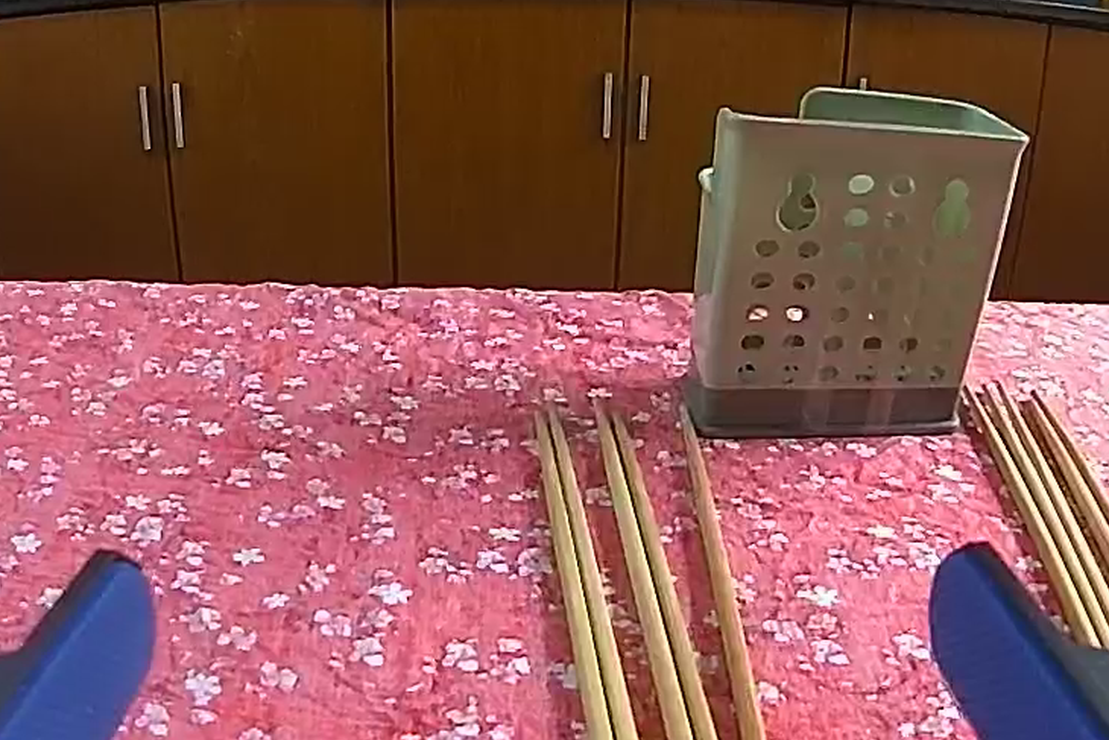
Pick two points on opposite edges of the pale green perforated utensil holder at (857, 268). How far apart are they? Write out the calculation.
True size: about 15.8 cm
Edges: (843, 436), (871, 91)
Size in the image = sqrt((871 - 843)^2 + (436 - 91)^2) = 346 px
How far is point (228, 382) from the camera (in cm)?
43.1
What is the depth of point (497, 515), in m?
0.348
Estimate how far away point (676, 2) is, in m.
1.434
